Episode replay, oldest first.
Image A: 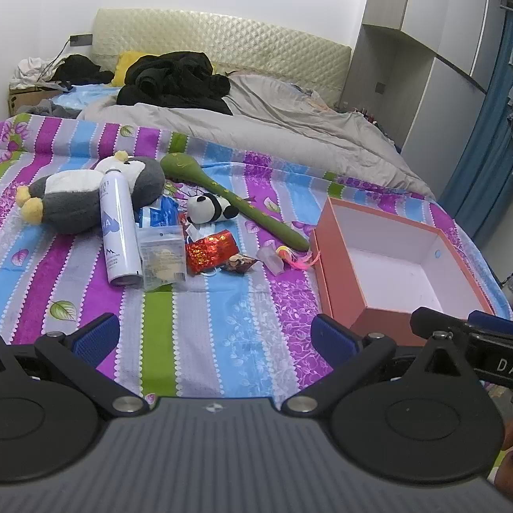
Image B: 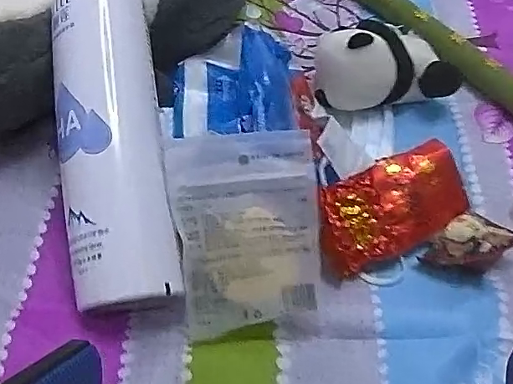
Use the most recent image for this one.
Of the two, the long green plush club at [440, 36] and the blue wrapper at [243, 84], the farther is the long green plush club.
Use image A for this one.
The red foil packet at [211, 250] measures 0.06 m across.
